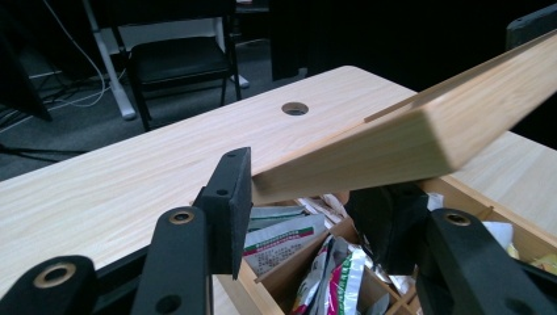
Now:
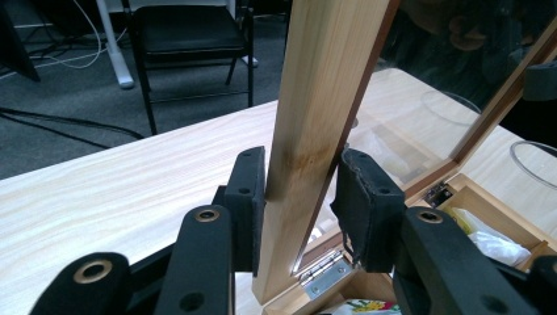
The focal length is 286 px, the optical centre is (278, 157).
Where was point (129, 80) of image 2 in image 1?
[131, 112]
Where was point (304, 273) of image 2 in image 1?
hidden
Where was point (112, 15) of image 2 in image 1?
[112, 56]
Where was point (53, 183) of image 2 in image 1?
[59, 174]
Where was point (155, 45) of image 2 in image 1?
[149, 75]
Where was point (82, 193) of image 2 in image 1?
[80, 179]
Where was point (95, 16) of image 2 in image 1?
[98, 59]
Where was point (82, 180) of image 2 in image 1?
[80, 170]
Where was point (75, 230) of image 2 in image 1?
[75, 203]
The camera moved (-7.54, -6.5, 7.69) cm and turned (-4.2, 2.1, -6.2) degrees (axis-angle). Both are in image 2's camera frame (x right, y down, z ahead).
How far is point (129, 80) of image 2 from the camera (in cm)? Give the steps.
Match in image 1: (131, 112)
Lens distortion: small
With the camera's turn undone = (131, 112) rotated by (4.2, -2.1, 6.2) degrees = (122, 72)
Disparity in y = 72 - 80 = -8 px, too small to triangulate
Depth by eye ≈ 149.4 cm
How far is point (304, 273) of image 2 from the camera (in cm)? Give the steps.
Match in image 1: hidden, so can't triangulate
Depth by eye ≈ 18.1 cm
